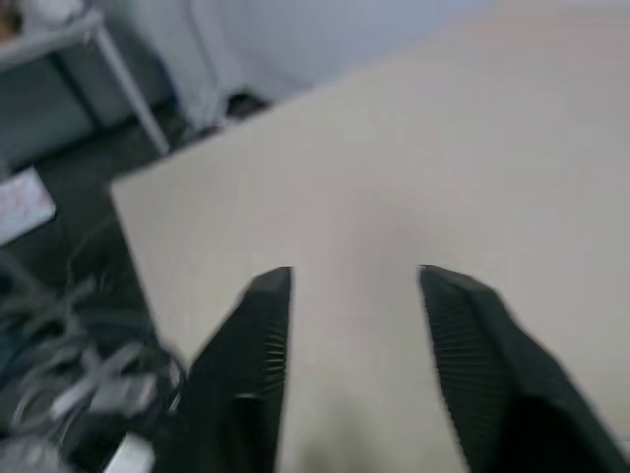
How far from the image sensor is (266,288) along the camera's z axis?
0.261ft

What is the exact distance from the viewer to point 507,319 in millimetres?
69

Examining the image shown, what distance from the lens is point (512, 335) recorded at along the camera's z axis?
6.6 cm

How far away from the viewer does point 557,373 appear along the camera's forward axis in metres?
0.062

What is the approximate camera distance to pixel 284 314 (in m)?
0.080

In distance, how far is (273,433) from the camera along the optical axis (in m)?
0.067
